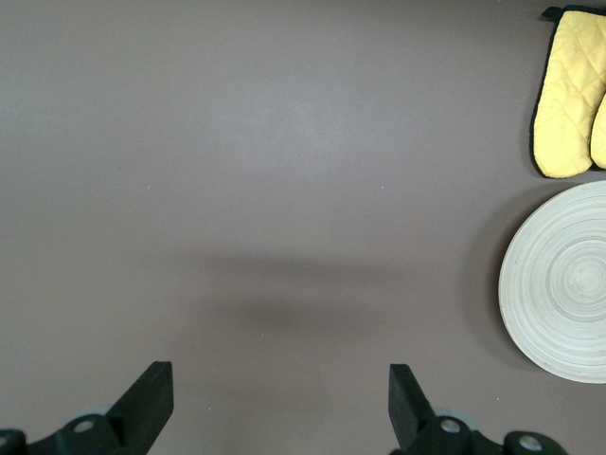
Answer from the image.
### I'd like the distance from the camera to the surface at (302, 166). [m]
Approx. 0.533 m.

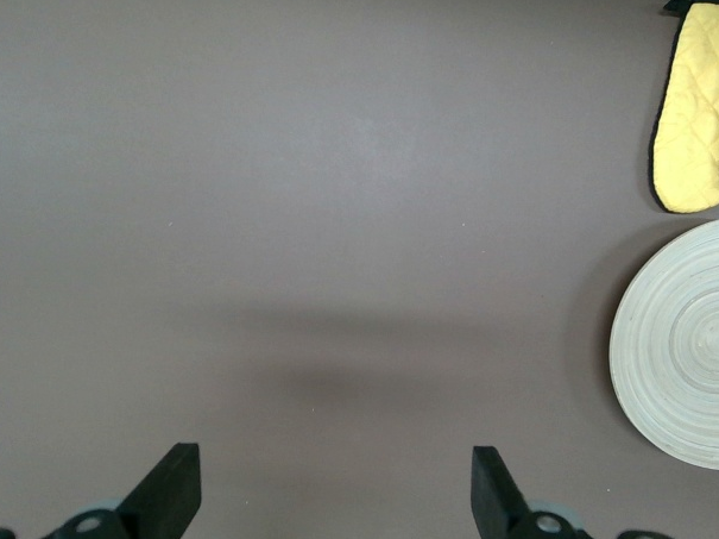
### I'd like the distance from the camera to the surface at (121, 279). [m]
Approx. 0.551 m.

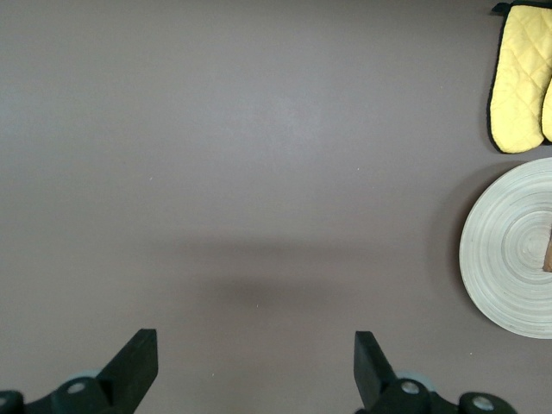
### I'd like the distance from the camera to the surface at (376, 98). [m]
Approx. 0.537 m.

